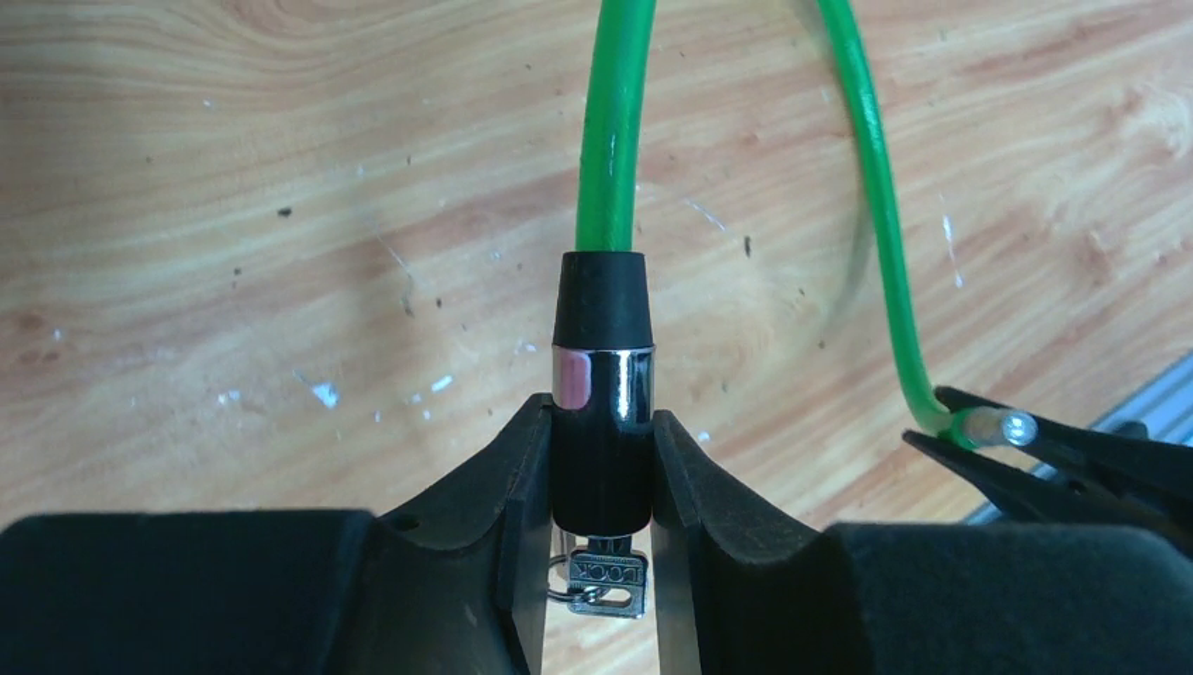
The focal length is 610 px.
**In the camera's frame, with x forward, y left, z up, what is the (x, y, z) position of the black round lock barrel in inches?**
4.7, 0.0, 0.3

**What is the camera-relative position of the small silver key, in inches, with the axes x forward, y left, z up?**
4.9, 0.0, -1.9

